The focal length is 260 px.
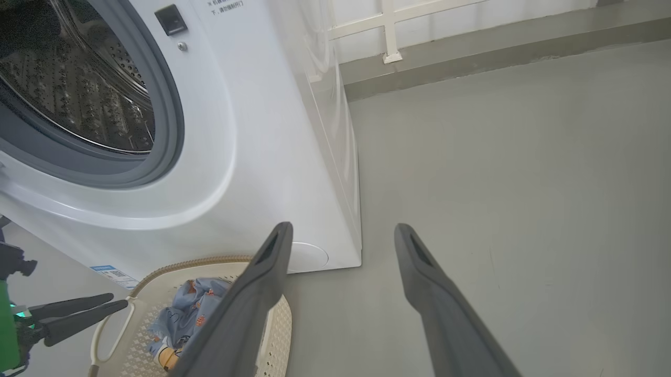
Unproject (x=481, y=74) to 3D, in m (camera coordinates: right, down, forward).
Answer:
(0.521, -0.405, 0.913)

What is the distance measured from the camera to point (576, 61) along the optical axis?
815 millimetres

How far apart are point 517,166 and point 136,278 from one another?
0.863m

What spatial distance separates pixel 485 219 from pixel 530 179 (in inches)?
5.76

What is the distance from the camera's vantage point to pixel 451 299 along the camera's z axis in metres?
0.069

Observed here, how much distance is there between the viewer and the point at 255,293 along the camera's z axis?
7.0cm

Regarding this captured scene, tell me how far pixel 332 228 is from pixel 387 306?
0.169m

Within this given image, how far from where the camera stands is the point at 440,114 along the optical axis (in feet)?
2.608

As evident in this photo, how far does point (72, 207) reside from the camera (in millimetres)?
399

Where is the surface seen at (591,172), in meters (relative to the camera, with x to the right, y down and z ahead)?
(0.519, -0.032, 0.509)

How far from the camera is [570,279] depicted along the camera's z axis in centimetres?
38.8

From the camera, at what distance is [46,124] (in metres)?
0.372

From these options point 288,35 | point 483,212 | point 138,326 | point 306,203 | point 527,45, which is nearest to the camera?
point 288,35

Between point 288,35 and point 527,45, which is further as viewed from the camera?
point 527,45

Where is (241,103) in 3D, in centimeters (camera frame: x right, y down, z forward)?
(-9.2, -8.4, 25.8)

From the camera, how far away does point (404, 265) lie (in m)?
0.090

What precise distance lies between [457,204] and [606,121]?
443 mm

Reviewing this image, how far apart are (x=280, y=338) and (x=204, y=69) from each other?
35.9 cm

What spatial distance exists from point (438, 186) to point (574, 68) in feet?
2.213

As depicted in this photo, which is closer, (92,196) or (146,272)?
(92,196)

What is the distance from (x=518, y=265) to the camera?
425 millimetres

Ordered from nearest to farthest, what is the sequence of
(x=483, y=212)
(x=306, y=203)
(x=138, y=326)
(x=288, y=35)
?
(x=288, y=35) → (x=306, y=203) → (x=138, y=326) → (x=483, y=212)

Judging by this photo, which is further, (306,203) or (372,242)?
(372,242)
